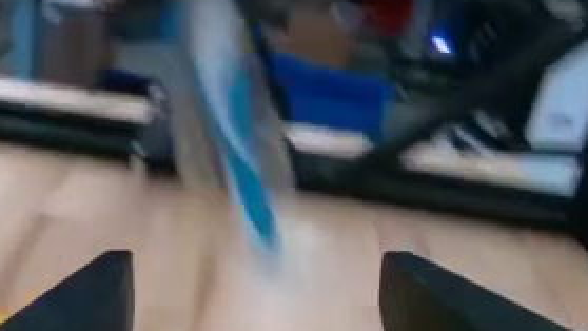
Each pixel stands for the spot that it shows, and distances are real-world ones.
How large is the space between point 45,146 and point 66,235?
0.528ft

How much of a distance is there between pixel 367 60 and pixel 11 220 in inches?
137.43

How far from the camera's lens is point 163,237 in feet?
1.741

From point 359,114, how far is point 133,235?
288.5 cm

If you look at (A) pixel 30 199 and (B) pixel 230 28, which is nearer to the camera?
(B) pixel 230 28

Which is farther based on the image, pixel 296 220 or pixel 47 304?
pixel 296 220

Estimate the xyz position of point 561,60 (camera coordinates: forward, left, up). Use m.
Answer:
(0.607, -0.221, 0.088)

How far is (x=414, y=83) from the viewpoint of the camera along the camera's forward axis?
3.860 metres

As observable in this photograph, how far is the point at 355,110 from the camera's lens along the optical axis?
132.38 inches

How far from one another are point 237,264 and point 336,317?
8.5 cm

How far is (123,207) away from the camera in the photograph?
1.839ft

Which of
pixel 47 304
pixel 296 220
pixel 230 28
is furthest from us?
pixel 296 220

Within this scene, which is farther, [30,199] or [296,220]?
[296,220]

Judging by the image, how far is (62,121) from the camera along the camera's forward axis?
66.3cm

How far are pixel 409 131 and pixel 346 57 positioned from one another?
10.775 feet

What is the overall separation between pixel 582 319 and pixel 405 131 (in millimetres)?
209

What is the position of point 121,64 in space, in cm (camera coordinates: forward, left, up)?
(261.4, 68.1, 39.7)

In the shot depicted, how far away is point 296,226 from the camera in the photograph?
0.590m

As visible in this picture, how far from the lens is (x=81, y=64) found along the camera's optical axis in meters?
2.480

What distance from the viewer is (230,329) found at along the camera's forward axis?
1.445 ft

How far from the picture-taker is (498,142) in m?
3.013

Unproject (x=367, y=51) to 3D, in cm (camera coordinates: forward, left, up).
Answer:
(388.4, -39.2, 63.1)

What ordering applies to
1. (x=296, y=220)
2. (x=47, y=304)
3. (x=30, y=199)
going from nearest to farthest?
(x=47, y=304) < (x=30, y=199) < (x=296, y=220)
